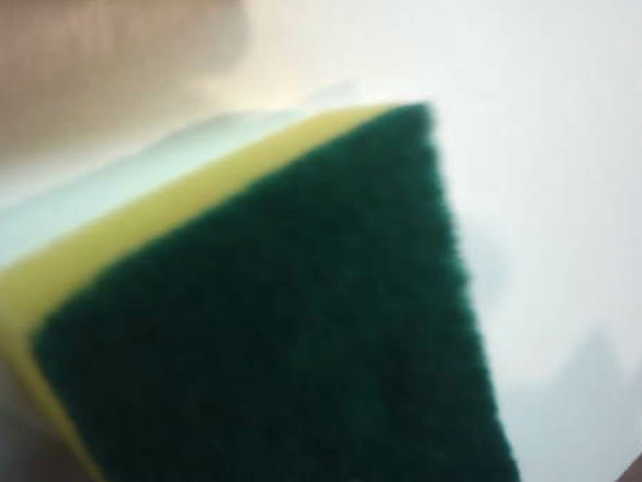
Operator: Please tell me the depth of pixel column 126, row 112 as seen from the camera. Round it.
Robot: 0.10m
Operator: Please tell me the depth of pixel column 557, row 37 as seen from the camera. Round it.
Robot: 0.17m
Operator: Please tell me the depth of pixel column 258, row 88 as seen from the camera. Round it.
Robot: 0.11m
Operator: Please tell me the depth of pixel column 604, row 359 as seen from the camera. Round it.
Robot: 0.21m
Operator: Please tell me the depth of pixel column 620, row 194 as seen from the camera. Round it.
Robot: 0.20m
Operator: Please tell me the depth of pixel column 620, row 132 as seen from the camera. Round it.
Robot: 0.20m
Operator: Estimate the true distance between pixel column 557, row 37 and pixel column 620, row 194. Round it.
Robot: 0.06m
